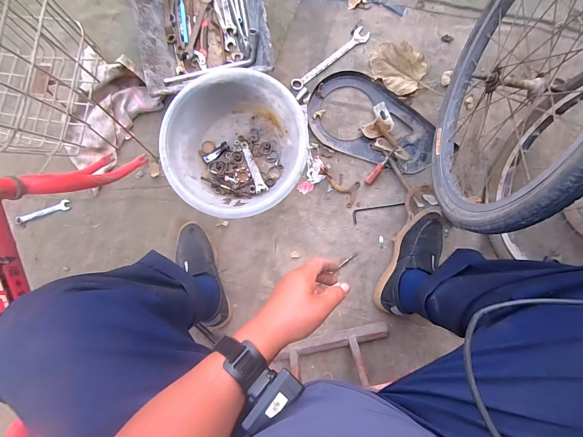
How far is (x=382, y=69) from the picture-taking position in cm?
74.7

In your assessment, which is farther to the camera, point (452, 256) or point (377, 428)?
point (452, 256)

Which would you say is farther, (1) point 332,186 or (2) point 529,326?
(1) point 332,186

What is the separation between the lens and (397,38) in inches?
29.81

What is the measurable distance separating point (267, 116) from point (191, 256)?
1.324 feet

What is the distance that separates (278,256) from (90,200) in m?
0.515

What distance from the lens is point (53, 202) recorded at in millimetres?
766

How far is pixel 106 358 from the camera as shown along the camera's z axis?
1.059ft

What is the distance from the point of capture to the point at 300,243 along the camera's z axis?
0.761 m

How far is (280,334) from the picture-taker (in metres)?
0.334

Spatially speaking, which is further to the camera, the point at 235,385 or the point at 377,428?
the point at 235,385

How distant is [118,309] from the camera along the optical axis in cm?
33.8

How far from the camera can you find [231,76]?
2.198ft

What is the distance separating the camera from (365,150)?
75.2 centimetres

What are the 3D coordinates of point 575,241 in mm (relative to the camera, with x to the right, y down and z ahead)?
(620, 50, 643)

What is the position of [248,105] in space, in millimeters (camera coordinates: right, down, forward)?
(-111, -294, 763)

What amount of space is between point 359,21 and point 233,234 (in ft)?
2.107

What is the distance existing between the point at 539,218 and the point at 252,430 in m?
0.402

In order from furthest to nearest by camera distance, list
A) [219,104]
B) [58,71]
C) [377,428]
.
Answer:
[219,104], [58,71], [377,428]

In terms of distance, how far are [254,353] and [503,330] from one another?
30.1 centimetres

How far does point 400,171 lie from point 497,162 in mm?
227

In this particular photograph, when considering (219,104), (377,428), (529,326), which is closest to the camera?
(377,428)

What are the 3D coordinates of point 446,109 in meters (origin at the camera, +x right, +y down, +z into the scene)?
(0.342, -0.241, 0.652)
